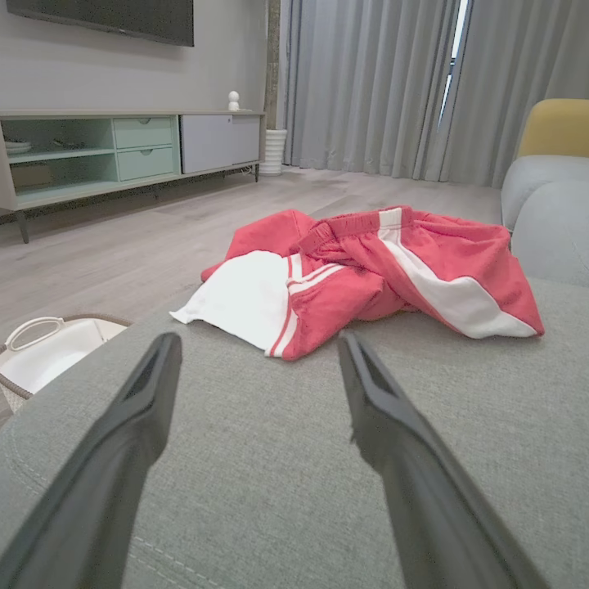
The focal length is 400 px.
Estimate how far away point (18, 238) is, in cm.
171.2
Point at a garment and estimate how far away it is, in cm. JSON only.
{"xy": [310, 275], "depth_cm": 33.5}
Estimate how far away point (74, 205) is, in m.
2.213
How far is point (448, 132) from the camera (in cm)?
331.1
